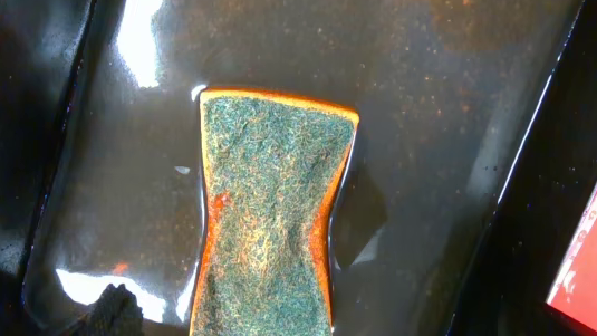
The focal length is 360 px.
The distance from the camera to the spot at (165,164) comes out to 15.1 centimeters.
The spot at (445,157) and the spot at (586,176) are 5.1 centimeters apart.
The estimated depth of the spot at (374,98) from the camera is 15.1 centimeters.
